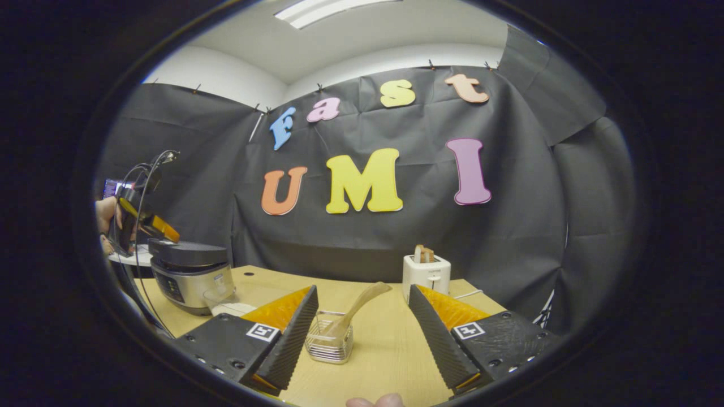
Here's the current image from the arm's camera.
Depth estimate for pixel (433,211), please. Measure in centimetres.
Approximately 64.9 cm.
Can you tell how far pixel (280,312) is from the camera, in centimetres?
Pixel (280,312) sits about 8.9 cm away.
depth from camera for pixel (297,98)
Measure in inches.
Its depth is about 45.1 in.
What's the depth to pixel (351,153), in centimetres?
Close to 83.2 cm.
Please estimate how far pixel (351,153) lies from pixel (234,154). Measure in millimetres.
Looks like 984 mm.
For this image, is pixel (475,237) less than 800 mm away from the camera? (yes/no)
yes
